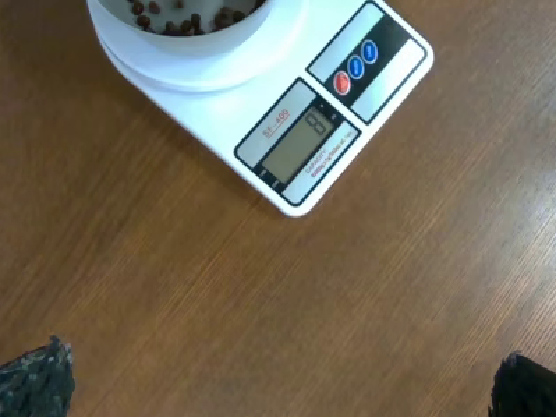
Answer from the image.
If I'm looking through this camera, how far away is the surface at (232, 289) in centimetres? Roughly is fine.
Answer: about 30 centimetres
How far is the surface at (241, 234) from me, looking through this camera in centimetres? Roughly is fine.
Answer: about 31 centimetres
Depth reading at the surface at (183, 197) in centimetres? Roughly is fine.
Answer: about 31 centimetres
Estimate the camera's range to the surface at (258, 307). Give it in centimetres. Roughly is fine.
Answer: about 30 centimetres
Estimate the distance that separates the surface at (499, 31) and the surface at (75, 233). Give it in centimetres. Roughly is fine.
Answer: about 33 centimetres
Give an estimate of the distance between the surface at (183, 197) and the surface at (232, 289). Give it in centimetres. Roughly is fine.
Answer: about 7 centimetres
